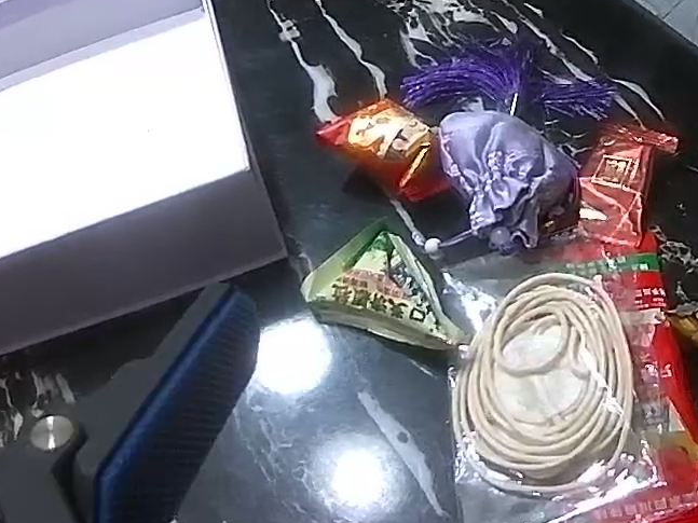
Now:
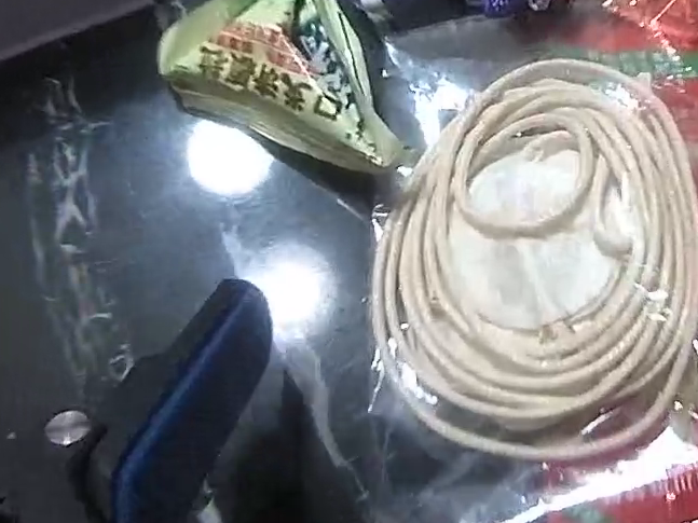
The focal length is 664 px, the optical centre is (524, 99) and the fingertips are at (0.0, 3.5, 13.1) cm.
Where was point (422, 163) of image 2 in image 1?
[474, 342]
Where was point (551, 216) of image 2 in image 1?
[548, 361]
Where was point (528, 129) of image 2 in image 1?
[532, 316]
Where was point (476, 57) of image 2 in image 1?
[498, 277]
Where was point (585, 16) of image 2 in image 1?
[561, 245]
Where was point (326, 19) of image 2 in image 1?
[407, 263]
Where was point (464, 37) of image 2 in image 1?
[490, 265]
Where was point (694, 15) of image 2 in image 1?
[635, 230]
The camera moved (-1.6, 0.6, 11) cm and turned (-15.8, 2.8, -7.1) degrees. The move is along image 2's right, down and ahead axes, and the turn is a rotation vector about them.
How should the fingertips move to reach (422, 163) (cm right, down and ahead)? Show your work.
Same point in image 1: (474, 342)
Lens distortion: too large to triangulate
Depth by eye ≈ 14.5 cm
Right of the camera = (x − centre x) × depth / focal length = (422 − 524) × 14.5 / 664 = -2.2 cm
Down from the camera = (y − centre y) × depth / focal length = (163 − 99) × 14.5 / 664 = 1.4 cm
From the fingertips = (right, down, depth) − fingertips = (-2.2, 1.4, 14.5) − (0.0, 3.5, 13.1) = (-2.2, -2.1, 1.4) cm
Would closing now pinch that exact spot? no
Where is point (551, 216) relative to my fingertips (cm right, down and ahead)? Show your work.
Same point in image 1: (548, 361)
Lens distortion: large, but it has little effect on this depth
With the camera's turn undone = (548, 361) rotated by (15.8, -2.8, 7.1) degrees = (495, 165)
Shift in x = 495 − 551 = -56 px
Pixels from centre = 495 − 524 = -29 px
Depth = (focal length × move right − pixels from centre × move ahead) / shift = (664 × (-1.6) − (-29) × 11) / (-56) = (-1062.4 − (-319)) / (-56) = -743.4 / (-56) = 13.3 cm
Right of the camera = (x − centre x) × depth / focal length = (551 − 524) × 13.3 / 664 = 0.5 cm
Down from the camera = (y − centre y) × depth / focal length = (216 − 99) × 13.3 / 664 = 2.3 cm
From the fingertips = (right, down, depth) − fingertips = (0.5, 2.3, 13.3) − (0.0, 3.5, 13.1) = (0.5, -1.2, 0.2) cm
Would closing now pinch that exact spot? maybe
